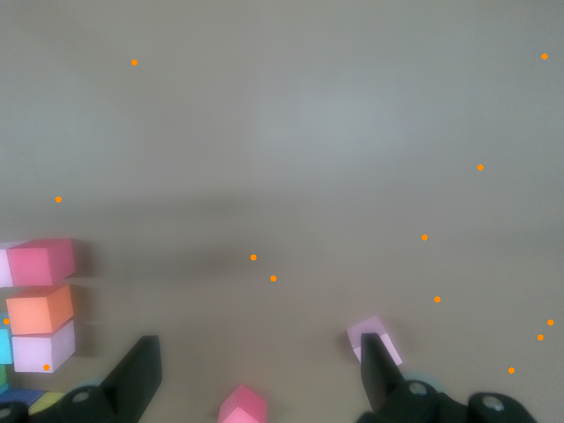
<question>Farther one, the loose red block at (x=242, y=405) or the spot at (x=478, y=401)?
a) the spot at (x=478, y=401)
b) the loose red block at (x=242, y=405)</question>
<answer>b</answer>
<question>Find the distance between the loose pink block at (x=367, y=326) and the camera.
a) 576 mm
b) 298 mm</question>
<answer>a</answer>
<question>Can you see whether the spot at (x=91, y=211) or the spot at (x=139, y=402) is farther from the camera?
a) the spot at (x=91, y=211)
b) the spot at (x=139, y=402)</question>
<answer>a</answer>
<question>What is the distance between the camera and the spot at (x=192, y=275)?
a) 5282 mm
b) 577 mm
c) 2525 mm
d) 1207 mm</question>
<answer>b</answer>
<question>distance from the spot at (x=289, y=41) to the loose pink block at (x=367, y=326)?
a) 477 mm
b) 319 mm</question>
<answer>a</answer>
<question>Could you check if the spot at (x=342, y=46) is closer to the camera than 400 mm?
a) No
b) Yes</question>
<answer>a</answer>
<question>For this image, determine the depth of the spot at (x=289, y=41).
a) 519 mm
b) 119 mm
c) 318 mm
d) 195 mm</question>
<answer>a</answer>
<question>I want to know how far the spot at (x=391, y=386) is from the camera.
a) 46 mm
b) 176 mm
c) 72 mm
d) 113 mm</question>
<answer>d</answer>
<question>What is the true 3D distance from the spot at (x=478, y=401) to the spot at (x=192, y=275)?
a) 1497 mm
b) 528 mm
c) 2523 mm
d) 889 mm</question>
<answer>b</answer>
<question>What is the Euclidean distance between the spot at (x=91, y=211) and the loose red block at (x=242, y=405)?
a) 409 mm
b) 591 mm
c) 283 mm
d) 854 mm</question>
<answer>a</answer>
